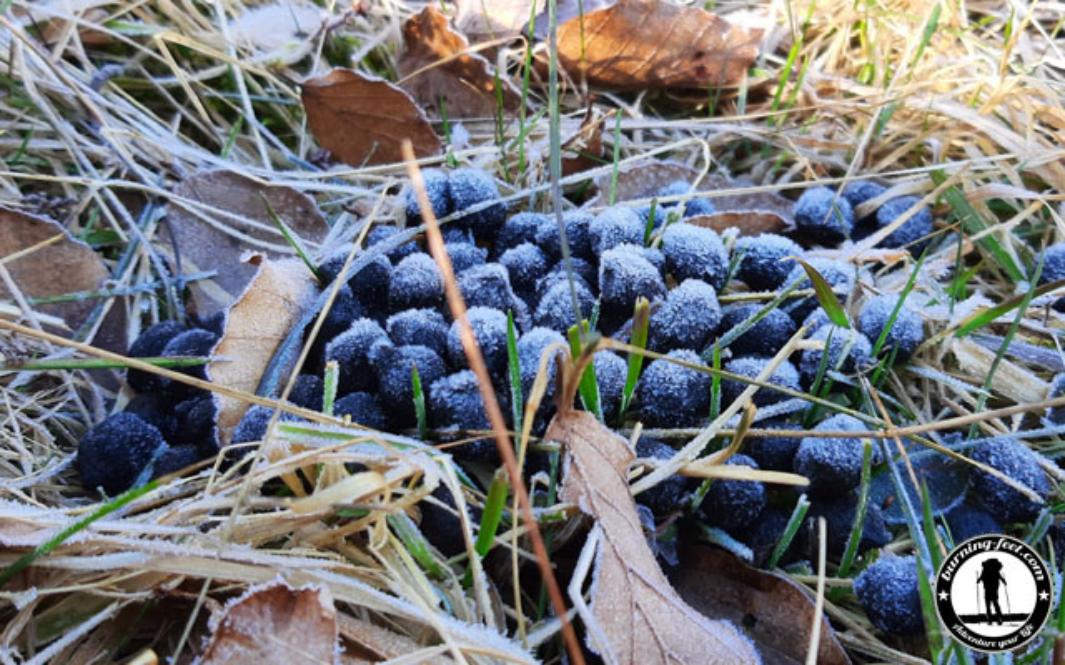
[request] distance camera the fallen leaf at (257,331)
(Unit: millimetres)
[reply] approx. 201 mm
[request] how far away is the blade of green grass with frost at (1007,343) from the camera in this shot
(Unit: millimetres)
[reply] approx. 199 mm
